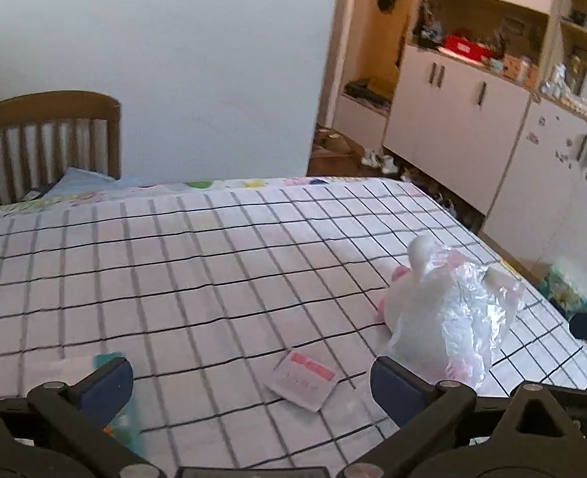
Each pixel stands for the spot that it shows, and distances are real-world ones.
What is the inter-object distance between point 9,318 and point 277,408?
264mm

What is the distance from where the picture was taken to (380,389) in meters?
0.123

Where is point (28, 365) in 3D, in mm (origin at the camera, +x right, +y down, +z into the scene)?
(-221, 103, 252)

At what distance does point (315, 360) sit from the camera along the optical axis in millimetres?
319

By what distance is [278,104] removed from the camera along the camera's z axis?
1.302 m

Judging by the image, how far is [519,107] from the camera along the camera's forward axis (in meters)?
1.770

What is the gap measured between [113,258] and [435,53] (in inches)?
96.15

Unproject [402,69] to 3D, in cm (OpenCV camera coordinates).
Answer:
(78.5, -118.9, 242.3)

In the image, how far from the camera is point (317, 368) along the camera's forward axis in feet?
1.015

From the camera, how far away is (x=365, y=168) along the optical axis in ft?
9.090

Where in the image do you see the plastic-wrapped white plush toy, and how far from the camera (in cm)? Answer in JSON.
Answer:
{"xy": [445, 318], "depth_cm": 29.8}

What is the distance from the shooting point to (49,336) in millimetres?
282

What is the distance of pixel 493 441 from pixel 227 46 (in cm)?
123.9

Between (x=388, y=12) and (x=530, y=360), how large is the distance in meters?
3.114

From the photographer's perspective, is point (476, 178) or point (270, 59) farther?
point (476, 178)

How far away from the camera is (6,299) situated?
301 mm

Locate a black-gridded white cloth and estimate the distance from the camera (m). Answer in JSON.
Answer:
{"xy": [205, 262], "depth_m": 0.409}

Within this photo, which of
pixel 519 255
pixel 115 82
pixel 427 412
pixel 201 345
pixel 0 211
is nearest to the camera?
pixel 427 412

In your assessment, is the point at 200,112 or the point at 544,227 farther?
the point at 544,227
